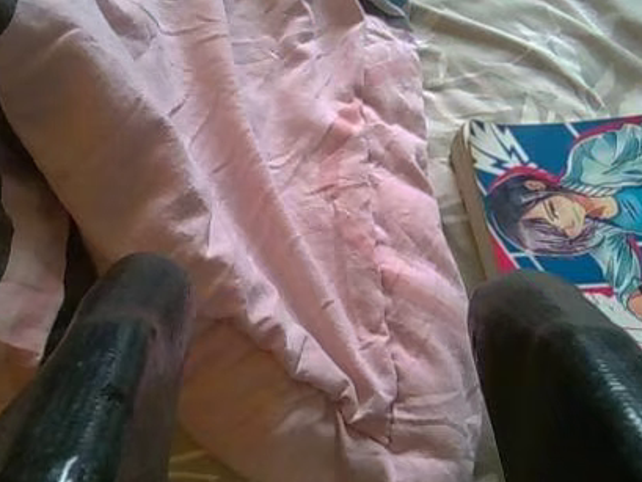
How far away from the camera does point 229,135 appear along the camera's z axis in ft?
1.00

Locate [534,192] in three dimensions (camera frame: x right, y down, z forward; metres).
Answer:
(0.113, -0.025, 0.345)

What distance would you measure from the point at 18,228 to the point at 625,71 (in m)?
0.37

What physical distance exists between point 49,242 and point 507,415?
18.8 cm

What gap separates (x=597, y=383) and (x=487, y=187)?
0.925 ft

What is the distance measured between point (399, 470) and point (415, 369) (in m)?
0.04

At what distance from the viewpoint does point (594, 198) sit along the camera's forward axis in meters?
0.35

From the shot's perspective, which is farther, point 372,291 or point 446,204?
point 446,204

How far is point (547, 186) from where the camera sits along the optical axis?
348 millimetres

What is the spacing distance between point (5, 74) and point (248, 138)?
12.4 cm

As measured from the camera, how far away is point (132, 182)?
229 millimetres

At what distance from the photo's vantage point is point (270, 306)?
259mm

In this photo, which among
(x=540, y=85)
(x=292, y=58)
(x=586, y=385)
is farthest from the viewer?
(x=540, y=85)

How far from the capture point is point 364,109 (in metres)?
0.35

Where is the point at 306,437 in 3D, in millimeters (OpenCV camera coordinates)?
(-6, 84, 267)

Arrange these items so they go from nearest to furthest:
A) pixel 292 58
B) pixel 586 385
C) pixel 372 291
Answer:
1. pixel 586 385
2. pixel 372 291
3. pixel 292 58

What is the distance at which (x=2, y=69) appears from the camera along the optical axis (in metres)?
0.20

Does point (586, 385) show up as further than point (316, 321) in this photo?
No

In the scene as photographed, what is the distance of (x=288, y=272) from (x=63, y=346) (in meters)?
0.22

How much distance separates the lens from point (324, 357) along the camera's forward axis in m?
0.27

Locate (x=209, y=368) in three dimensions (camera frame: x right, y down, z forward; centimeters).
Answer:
(-4.7, 5.3, 26.0)

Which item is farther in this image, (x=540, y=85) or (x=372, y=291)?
(x=540, y=85)

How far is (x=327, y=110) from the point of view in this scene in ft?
1.12
